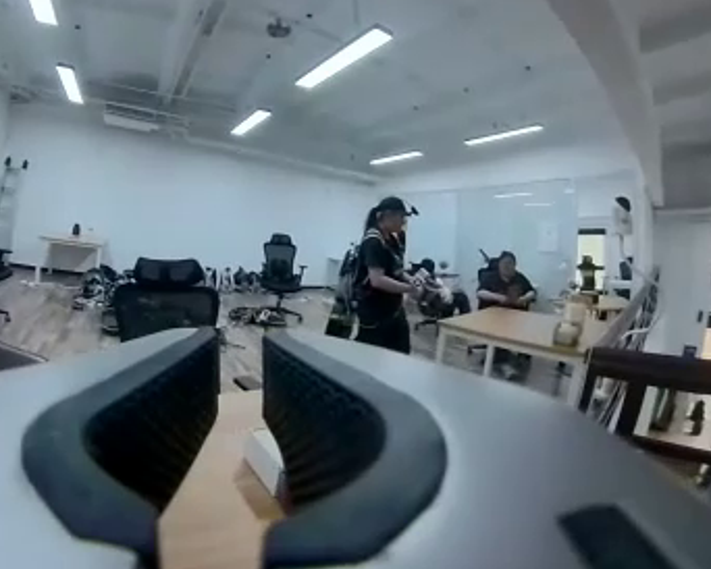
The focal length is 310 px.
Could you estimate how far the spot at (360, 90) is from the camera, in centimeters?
The spot at (360, 90) sits about 433.5 centimeters away.
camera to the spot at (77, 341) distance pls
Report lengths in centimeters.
I'd say 220.5 centimeters.
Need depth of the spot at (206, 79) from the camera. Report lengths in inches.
I'd say 140.5 inches.
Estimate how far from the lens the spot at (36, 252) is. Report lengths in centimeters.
The camera is 335.5 centimeters from the spot at (36, 252).
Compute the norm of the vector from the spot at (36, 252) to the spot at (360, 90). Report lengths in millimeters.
Somewhere around 5967 millimeters.
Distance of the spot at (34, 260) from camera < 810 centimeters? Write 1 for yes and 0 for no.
1
